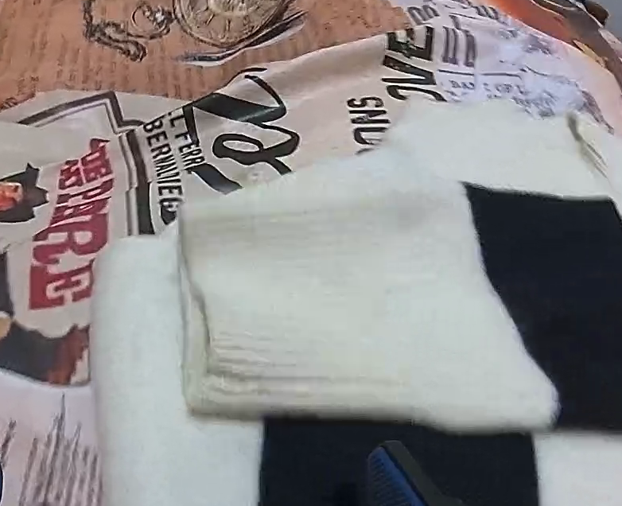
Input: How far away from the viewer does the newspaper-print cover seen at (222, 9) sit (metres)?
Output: 0.436
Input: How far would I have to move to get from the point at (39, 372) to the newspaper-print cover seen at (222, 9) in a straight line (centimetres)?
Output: 39.5
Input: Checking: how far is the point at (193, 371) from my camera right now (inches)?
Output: 5.8
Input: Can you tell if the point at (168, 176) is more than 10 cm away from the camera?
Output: Yes.
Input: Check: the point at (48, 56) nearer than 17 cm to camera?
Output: No.
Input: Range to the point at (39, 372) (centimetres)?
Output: 16.7
